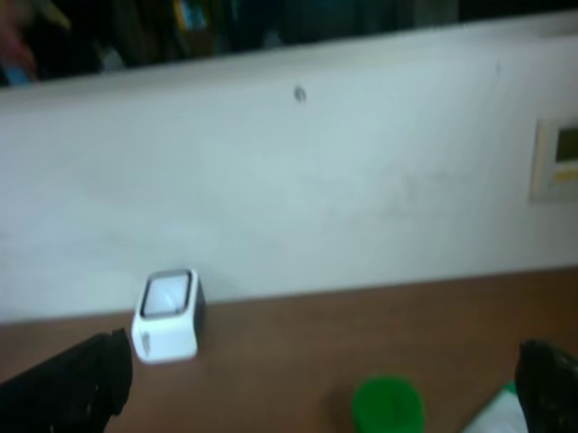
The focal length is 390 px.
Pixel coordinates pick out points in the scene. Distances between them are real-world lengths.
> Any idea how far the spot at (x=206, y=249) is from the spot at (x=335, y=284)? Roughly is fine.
Roughly 23 cm in a straight line.
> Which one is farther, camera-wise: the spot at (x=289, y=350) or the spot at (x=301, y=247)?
I think the spot at (x=301, y=247).
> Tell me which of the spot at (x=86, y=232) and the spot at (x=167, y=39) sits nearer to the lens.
The nearer one is the spot at (x=167, y=39).
